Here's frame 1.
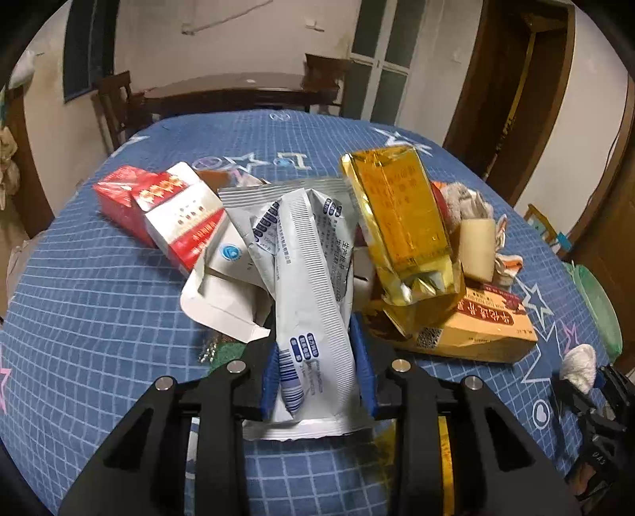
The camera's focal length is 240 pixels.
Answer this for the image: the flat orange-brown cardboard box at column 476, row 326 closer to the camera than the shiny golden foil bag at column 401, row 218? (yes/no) No.
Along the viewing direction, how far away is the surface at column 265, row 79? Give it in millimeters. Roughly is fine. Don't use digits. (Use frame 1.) One thousand twenty-one millimetres.
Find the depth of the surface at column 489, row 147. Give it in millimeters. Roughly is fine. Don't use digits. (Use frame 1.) One thousand four hundred sixty-seven millimetres.
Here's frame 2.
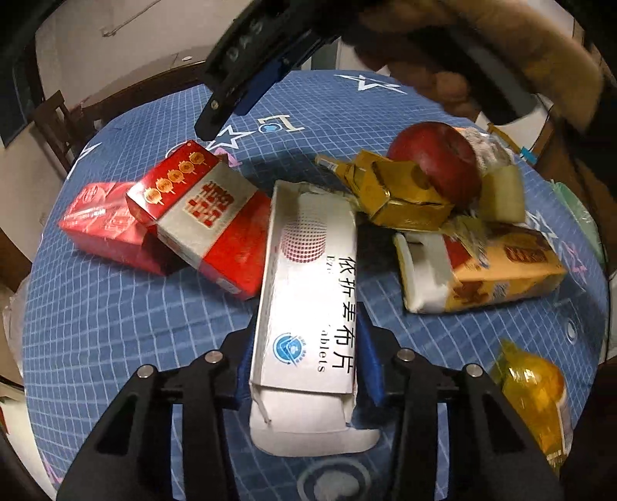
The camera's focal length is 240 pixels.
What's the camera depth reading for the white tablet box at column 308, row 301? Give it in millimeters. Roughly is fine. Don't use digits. One hundred millimetres.
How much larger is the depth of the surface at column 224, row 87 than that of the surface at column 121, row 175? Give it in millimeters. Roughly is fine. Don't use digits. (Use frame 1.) Five hundred seventy millimetres.
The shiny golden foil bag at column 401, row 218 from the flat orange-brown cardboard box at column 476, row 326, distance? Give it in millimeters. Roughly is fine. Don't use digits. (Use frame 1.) Ninety-two millimetres.
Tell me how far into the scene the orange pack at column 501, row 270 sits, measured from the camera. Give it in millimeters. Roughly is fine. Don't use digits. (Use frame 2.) One hundred eleven millimetres.
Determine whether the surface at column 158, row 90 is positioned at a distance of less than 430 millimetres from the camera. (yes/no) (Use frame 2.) No.
